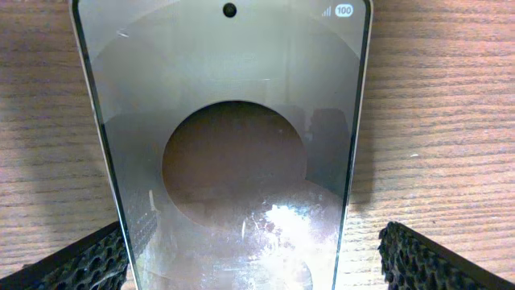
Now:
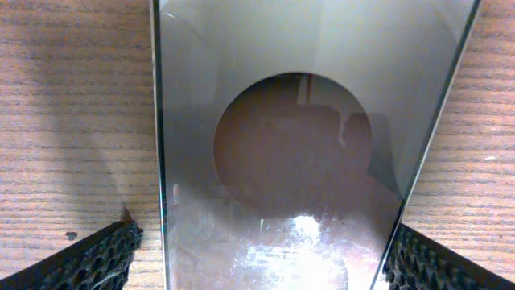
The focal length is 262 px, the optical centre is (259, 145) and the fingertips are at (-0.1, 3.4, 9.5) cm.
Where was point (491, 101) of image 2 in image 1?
[407, 106]
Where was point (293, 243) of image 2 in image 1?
[254, 251]
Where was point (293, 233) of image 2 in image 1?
[251, 241]
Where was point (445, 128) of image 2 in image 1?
[373, 133]
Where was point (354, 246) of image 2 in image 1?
[310, 246]
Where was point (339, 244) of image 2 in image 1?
[295, 246]
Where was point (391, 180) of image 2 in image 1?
[329, 183]
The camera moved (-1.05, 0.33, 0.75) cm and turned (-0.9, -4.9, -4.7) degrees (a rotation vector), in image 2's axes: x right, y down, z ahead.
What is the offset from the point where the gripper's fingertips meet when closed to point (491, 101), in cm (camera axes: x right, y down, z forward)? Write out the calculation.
Same point in image 1: (407, 106)
Lens distortion: small
Corrected for the turn = (407, 106) rotated by (0.9, 4.9, 4.7) degrees = (442, 113)
Disparity in x = 442 - 491 = -49 px
Pixels from centre = 442 - 259 = 183 px
Depth = (focal length · move right - pixels from centre · move ahead) / disparity = (262 · (-1.05) - 183 · 0.75) / (-49) = (-275.1 - 137.25) / (-49) = -412.35 / (-49) = 8.4 cm
Right of the camera = (x - centre x) · depth / focal length = (491 - 259) · 8.4 / 262 = 7.4 cm
Down from the camera = (y - centre y) · depth / focal length = (101 - 145) · 8.4 / 262 = -1.4 cm
From the fingertips = (right, down, depth) - fingertips = (7.4, -1.4, 8.4) - (-0.1, 3.4, 9.5) = (7.5, -4.8, -1.1) cm
Between the fingers? no
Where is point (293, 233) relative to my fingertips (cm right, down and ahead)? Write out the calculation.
Same point in image 1: (251, 241)
Lens distortion: small
Corrected for the turn = (251, 241) rotated by (0.9, 4.9, 4.7) degrees = (266, 236)
Disparity in x = 266 - 293 = -27 px
Pixels from centre = 266 - 259 = 7 px
Depth = (focal length · move right - pixels from centre · move ahead) / disparity = (262 · (-1.05) - 7 · 0.75) / (-27) = (-275.1 - 5.25) / (-27) = -280.35 / (-27) = 10.4 cm
Right of the camera = (x - centre x) · depth / focal length = (293 - 259) · 10.4 / 262 = 1.3 cm
Down from the camera = (y - centre y) · depth / focal length = (233 - 145) · 10.4 / 262 = 3.5 cm
From the fingertips = (right, down, depth) - fingertips = (1.3, 3.5, 10.4) - (-0.1, 3.4, 9.5) = (1.4, 0.1, 0.9) cm
Between the fingers? maybe
